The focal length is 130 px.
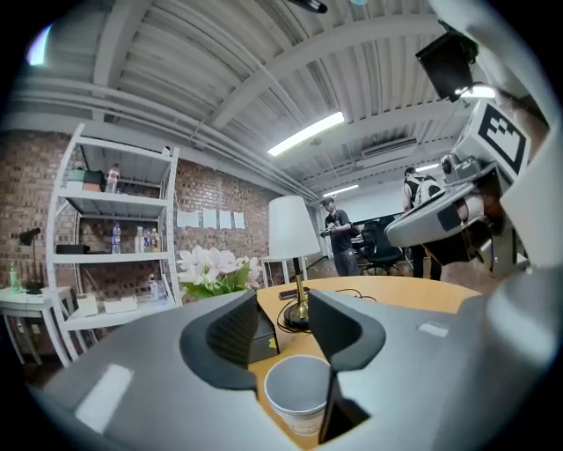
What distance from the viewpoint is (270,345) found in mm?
221

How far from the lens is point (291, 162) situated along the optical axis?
272.9 cm

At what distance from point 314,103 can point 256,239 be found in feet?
8.45

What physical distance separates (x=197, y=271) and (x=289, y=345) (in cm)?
27.1

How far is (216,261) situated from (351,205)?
5293 mm

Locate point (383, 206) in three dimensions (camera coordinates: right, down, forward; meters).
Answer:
(3.682, -0.684, 4.024)

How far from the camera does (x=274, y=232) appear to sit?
36.4cm

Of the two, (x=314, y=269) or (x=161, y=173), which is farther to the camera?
(x=314, y=269)

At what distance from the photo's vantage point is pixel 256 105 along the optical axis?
60.61 inches

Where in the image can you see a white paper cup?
[297,401]

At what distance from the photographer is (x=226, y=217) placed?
206.4cm

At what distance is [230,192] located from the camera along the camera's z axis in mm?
2220

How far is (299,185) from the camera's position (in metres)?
3.65

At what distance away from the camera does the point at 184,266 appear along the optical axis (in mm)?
223

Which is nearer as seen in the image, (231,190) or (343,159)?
(231,190)

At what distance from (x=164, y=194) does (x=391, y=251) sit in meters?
3.48

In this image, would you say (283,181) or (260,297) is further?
(283,181)

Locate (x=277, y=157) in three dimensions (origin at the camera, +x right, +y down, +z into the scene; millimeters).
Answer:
(-72, -1521, 2754)
